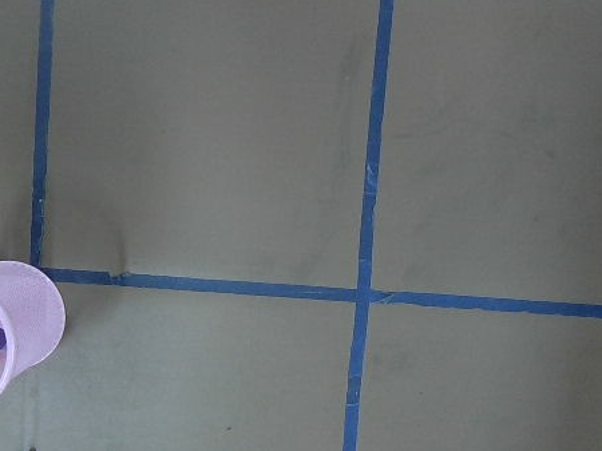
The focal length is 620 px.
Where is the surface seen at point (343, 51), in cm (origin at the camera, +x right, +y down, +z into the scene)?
(3.0, -12.6, 45.8)

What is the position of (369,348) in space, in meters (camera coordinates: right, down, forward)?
(0.052, 0.093, 0.471)

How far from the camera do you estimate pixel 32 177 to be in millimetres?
455

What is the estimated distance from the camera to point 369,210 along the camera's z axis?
46.5 cm

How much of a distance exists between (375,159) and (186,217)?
0.146 metres

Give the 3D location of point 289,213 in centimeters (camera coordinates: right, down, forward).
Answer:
(-0.9, -0.9, 46.3)

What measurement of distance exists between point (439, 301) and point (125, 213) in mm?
244

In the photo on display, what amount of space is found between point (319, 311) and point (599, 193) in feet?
0.740

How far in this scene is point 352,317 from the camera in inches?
18.46

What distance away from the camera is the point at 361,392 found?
0.472 metres

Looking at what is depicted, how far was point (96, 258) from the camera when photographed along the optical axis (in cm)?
46.0

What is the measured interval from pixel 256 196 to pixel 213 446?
0.640ft

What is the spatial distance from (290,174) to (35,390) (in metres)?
0.255

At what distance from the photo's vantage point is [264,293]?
18.33 inches

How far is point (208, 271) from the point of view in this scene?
46.3 cm

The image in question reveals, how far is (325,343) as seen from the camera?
1.539ft

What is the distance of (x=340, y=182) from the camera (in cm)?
46.3

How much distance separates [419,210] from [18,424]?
34.7 centimetres
